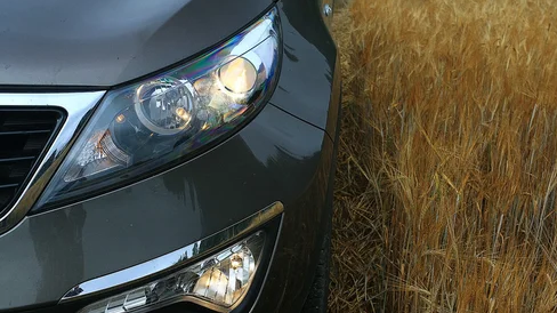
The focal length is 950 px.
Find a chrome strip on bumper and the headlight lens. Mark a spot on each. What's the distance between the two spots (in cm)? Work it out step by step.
Chrome strip on bumper: at (174, 257), depth ≈ 190.7 cm
Headlight lens: at (171, 114), depth ≈ 200.4 cm
Gap across the image ≈ 29.6 cm
Depth gap = 200.4 - 190.7 = 9.7 cm
Straight-line distance = √(gap across the image² + depth gap²) = √(29.6² + 9.7²) = 31.1 cm
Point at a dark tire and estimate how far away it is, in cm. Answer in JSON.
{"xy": [312, 312], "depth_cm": 237.5}
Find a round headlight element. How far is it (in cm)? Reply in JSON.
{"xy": [166, 105], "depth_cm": 200.1}
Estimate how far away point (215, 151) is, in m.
2.00
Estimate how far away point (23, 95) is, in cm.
187.7
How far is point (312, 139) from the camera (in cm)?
215.6
